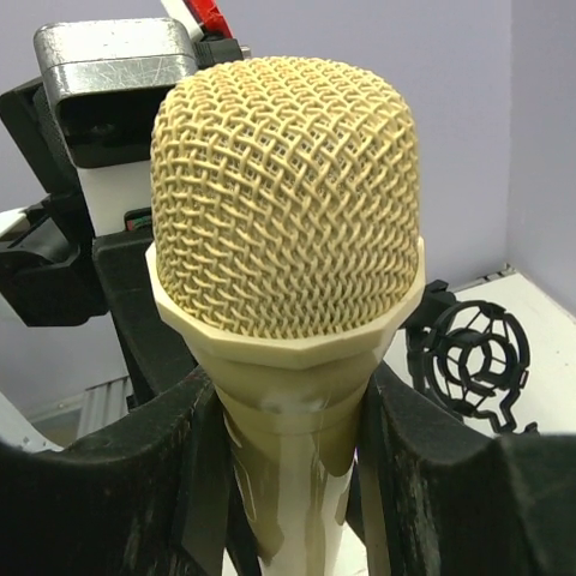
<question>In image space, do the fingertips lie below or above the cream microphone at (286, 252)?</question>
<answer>below</answer>
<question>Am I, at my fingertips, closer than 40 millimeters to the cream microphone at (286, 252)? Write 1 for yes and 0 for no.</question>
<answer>0</answer>
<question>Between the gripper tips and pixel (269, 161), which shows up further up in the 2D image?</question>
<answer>pixel (269, 161)</answer>
